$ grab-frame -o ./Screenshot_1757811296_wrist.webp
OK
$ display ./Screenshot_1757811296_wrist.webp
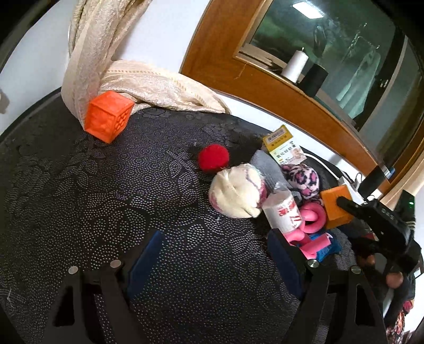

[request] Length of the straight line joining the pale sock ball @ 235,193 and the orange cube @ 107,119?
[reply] 19.1 cm
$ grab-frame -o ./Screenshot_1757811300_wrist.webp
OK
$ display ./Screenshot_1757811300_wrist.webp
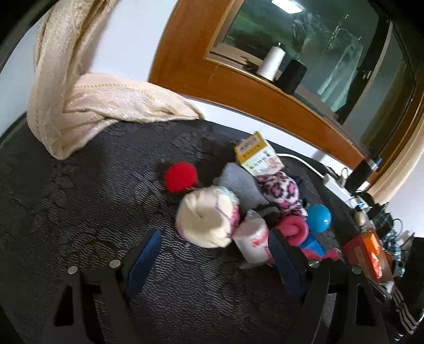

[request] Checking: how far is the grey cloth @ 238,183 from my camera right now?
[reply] 20.8 cm
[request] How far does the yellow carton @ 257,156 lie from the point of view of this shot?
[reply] 20.7 cm
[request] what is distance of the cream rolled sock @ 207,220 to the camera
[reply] 15.8 cm
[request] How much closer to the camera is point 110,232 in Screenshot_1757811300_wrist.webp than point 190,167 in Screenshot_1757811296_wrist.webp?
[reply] 8.3 cm
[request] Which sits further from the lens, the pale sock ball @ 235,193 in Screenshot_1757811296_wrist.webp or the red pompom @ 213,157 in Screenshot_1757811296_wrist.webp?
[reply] the red pompom
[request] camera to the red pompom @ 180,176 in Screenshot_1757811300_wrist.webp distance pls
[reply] 19.1 cm
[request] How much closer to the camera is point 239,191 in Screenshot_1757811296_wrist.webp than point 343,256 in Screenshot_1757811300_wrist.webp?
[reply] 7.9 cm
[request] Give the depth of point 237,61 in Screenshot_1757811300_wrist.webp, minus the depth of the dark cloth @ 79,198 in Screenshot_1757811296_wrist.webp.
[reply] 23.6 cm
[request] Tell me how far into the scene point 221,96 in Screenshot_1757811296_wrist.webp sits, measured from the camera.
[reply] 39.0 cm
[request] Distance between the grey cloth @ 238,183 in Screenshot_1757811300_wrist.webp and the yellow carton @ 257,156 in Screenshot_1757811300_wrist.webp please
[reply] 4.3 cm
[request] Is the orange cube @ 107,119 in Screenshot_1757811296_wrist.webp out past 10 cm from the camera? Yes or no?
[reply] yes
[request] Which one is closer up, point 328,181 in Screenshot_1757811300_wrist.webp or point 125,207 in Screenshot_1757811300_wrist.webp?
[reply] point 125,207 in Screenshot_1757811300_wrist.webp
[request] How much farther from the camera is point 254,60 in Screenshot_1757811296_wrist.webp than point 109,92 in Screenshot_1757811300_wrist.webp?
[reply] 12.9 cm
